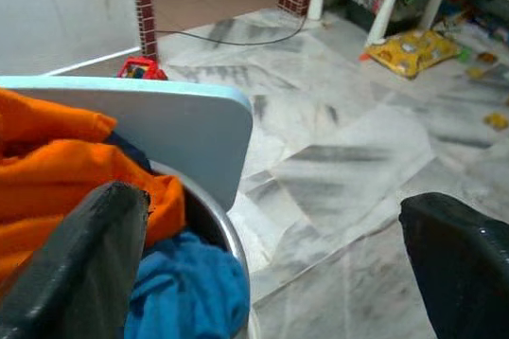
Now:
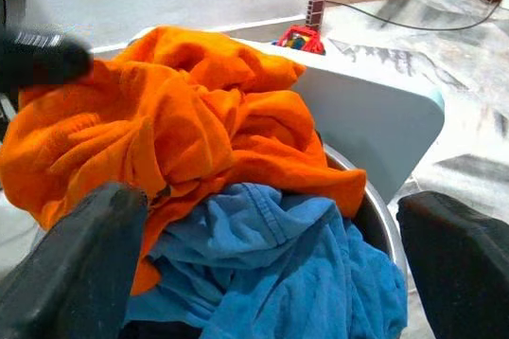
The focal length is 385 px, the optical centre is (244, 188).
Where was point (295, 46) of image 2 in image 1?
[136, 76]
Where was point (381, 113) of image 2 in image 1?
[196, 121]
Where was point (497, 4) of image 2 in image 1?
[305, 16]
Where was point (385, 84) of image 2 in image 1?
[190, 94]
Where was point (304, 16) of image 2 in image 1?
[139, 48]
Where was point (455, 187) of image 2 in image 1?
[309, 175]
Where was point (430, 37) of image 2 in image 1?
[259, 50]
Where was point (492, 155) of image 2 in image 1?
[331, 142]
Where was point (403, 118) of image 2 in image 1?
[217, 122]
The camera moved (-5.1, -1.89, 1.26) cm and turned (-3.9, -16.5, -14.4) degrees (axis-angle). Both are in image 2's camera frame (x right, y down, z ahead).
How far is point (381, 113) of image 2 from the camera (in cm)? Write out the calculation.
Same point in image 1: (196, 121)
Lens distortion: small
Corrected for the turn = (196, 121) rotated by (3.9, 16.5, 14.4) degrees = (329, 97)
Shift in x = 329 - 381 = -52 px
Pixels from centre = 329 - 244 = 85 px
Depth = (focal length * move right - pixels from centre * move ahead) / shift = (385 * (-5.1) - 85 * 1.26) / (-52) = (-1963.5 - 107.1) / (-52) = -2070.6 / (-52) = 39.8 cm
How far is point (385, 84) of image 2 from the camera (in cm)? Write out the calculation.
Same point in image 1: (190, 94)
Lens distortion: small
Corrected for the turn = (190, 94) rotated by (3.9, 16.5, 14.4) degrees = (330, 68)
Shift in x = 330 - 385 = -55 px
Pixels from centre = 330 - 244 = 86 px
Depth = (focal length * move right - pixels from centre * move ahead) / shift = (385 * (-5.1) - 86 * 1.26) / (-55) = (-1963.5 - 108.36) / (-55) = -2071.86 / (-55) = 37.7 cm
